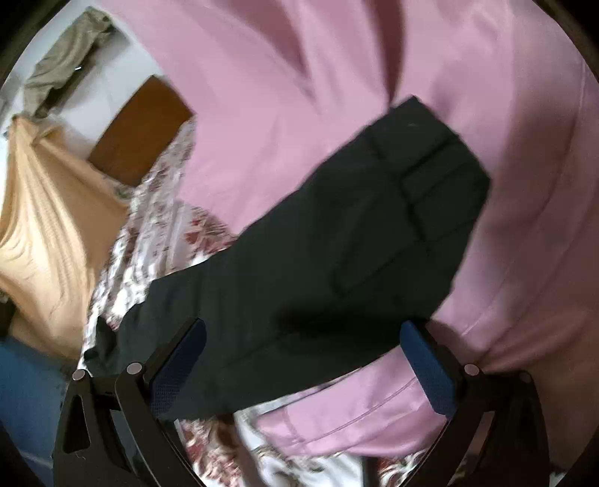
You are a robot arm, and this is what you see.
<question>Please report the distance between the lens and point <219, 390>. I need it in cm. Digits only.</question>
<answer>16.7</answer>
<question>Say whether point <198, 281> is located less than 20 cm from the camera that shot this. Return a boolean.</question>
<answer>False</answer>
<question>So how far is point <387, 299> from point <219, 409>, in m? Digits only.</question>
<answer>0.178</answer>
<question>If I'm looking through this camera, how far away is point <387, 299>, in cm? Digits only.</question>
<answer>11.8</answer>
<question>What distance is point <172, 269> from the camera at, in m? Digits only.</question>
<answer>0.352</answer>
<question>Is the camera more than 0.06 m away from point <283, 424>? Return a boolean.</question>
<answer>True</answer>
